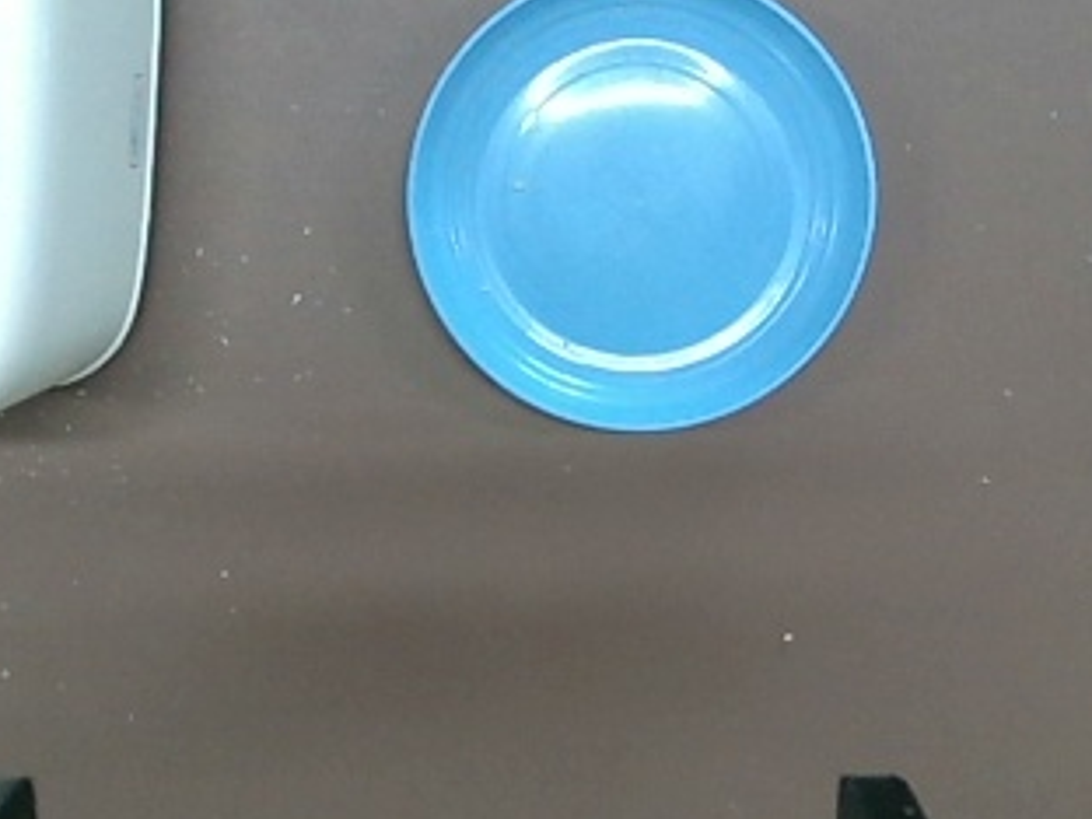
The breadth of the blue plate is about 0.20 m.
